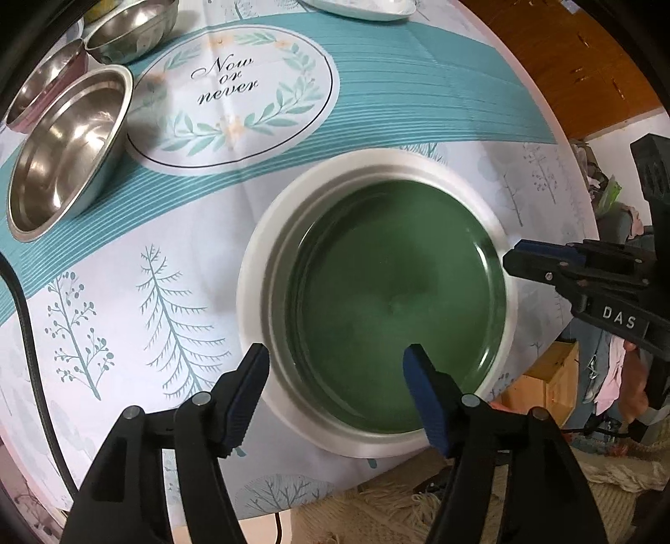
From the camera, how far is the surface at (x=466, y=266)?
a) 0.181 metres
b) 0.292 metres
a
More than 0.07 metres between the camera and the surface at (x=238, y=481)?
a) No
b) Yes
b
What depth would a depth sensor at the camera report for the surface at (x=269, y=119)?
a) 0.354 metres
b) 0.770 metres
c) 0.163 metres
c
What depth would a depth sensor at the camera report for the surface at (x=367, y=328)?
a) 0.038 metres
b) 0.166 metres
c) 0.062 metres
d) 0.101 metres
b
I need the actual distance from the surface at (x=269, y=119) to the surface at (x=152, y=160), not the on-screen one.
a) 0.033 metres
b) 0.019 metres
c) 0.056 metres
d) 0.096 metres
d
Work out how far the surface at (x=367, y=328) is from the surface at (x=466, y=266).
a) 0.092 metres
b) 0.200 metres
a
Checking: how far is the surface at (x=183, y=175) from my camera right now?
a) 0.244 metres
b) 0.147 metres
b
What distance separates the surface at (x=152, y=160) from the camera?
a) 0.141 metres
b) 0.458 metres
c) 0.078 metres
d) 0.254 metres
a
